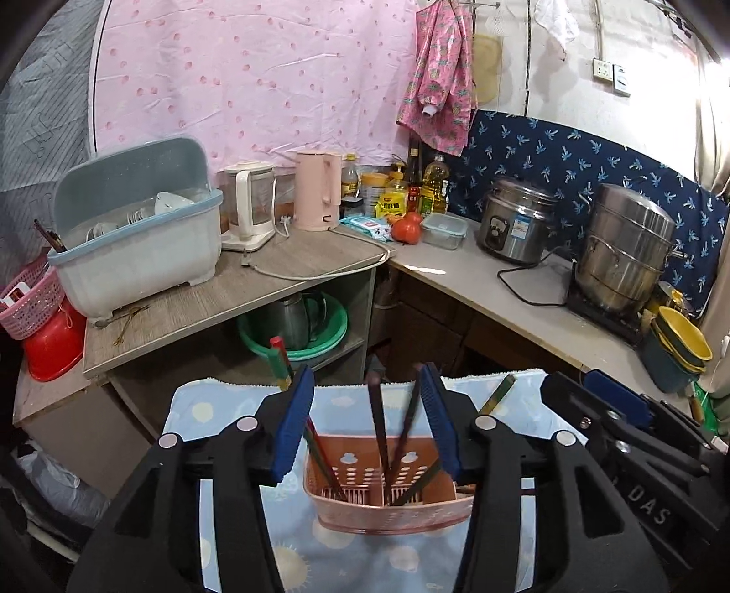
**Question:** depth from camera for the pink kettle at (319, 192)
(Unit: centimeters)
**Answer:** From where the picture was taken, the pink kettle at (319, 192) is about 78.2 centimetres away.

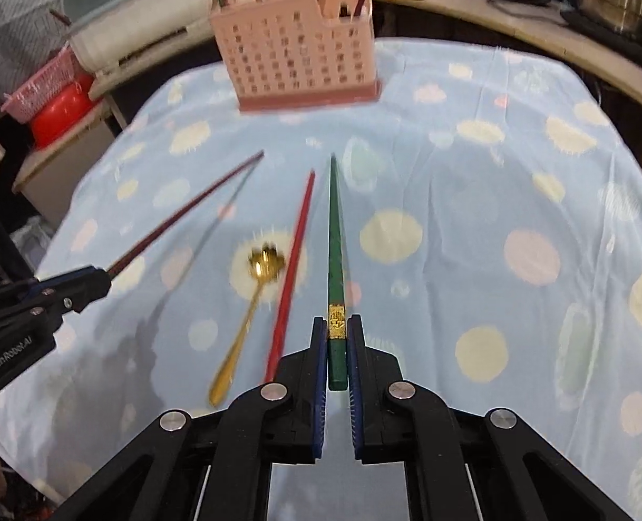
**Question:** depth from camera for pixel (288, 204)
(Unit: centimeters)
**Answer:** From where the picture was taken, pixel (288, 204) is about 27.8 centimetres away.

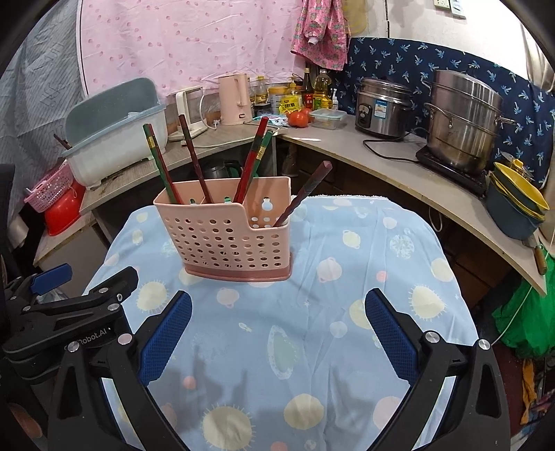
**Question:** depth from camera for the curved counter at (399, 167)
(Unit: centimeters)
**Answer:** From where the picture was taken, the curved counter at (399, 167) is about 58.6 centimetres away.

